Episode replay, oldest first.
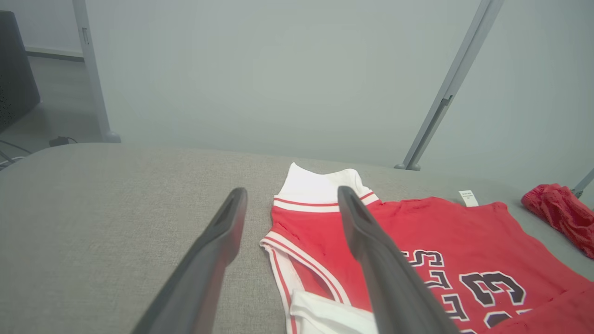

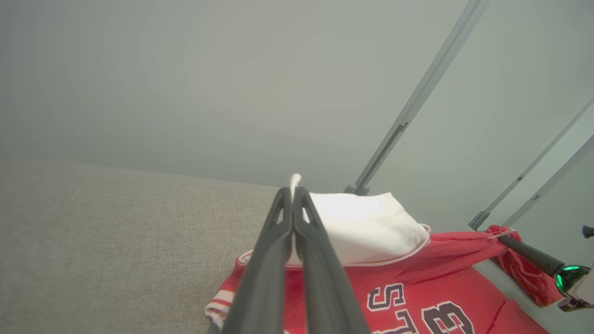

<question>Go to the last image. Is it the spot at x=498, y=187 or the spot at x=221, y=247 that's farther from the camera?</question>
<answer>the spot at x=498, y=187</answer>
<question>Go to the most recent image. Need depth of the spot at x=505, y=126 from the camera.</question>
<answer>85.3 centimetres</answer>
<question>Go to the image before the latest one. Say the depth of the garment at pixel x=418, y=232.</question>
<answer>30.4 centimetres</answer>
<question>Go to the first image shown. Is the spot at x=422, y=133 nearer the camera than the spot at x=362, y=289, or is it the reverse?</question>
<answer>the spot at x=362, y=289</answer>
